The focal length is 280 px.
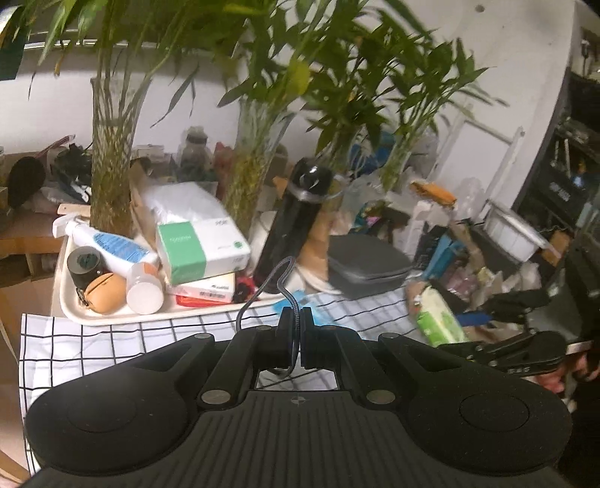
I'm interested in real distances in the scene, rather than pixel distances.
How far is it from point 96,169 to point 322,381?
0.486 meters

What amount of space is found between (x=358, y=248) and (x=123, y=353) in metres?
0.490

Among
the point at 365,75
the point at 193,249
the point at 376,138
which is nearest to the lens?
the point at 193,249

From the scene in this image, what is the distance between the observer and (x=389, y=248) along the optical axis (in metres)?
0.634

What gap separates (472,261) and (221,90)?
3.129 feet

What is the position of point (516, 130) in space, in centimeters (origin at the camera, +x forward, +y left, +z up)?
(90.5, -102.1, 56.0)

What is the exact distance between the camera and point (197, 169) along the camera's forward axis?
0.769 m

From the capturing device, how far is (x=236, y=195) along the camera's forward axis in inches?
20.07

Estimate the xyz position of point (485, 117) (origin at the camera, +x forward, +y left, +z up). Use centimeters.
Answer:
(102.4, -92.8, 65.5)

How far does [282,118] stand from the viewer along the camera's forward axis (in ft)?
1.424

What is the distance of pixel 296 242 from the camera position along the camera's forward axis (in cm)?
45.2

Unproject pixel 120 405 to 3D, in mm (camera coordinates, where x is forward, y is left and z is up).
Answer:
(47, 40, -35)

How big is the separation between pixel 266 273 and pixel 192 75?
0.372 meters

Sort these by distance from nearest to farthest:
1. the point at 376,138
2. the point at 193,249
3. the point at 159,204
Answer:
the point at 193,249, the point at 159,204, the point at 376,138

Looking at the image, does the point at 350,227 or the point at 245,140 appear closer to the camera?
the point at 245,140

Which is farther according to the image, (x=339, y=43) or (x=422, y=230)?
(x=422, y=230)

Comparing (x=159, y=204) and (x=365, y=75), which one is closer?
(x=159, y=204)

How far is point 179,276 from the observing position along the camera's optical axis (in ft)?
1.221

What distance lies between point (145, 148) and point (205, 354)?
34.20 inches

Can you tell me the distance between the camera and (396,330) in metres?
0.525

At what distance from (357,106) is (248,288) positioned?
0.425 m

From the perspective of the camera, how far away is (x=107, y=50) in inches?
9.41

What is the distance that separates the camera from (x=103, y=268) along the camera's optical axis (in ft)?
1.172
